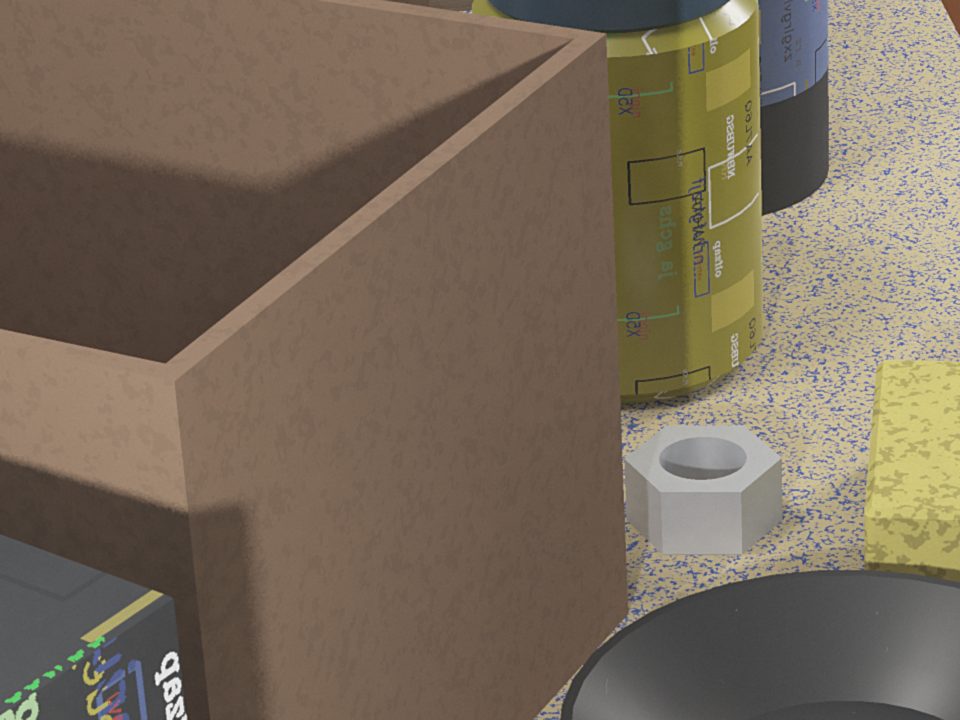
> How far into the scene is the nut at (x=703, y=489), counting from the camera? (Unit: centimetres) No need to be exact. Tell me briefly.
Approximately 95 centimeters.
> What's the camera's distance to point (x=127, y=527)? (Unit: centimetres) No need to be exact. Tell me briefly.
About 72 centimeters from the camera.
> How far from the nut at (x=703, y=489) is point (x=188, y=613)? (Unit: centimetres) No need to be exact. Tell me briefly.
Close to 26 centimeters.
> Report the point-to-point distance between point (x=127, y=527) and point (x=446, y=215). (Unit: centimetres) No need to be exact. Tell me briefly.
Best guess: 12 centimeters.
> Which is farther from the spot the photo was taken from, point (x=474, y=39) or point (x=188, y=613)? Answer in a sentence.
Point (x=474, y=39) is the more distant one.
> What's the camera's distance to point (x=446, y=215)? (Unit: centimetres) No need to be exact. Tell me briefly.
About 79 centimeters.
> how far away is point (x=474, y=39) from point (x=284, y=362)
(Unit: centimetres) No need to be exact. Tell me briefly.
About 16 centimeters, straight-line.
